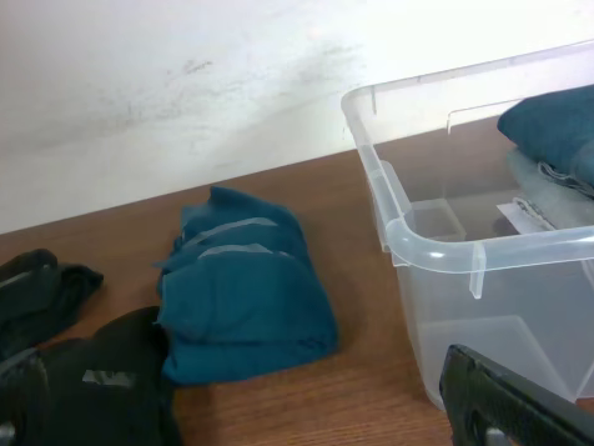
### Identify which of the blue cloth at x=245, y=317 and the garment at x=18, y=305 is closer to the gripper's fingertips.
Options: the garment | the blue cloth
the blue cloth

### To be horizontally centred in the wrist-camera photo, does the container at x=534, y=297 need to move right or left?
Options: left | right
left

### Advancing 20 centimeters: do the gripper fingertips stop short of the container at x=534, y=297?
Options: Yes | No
No

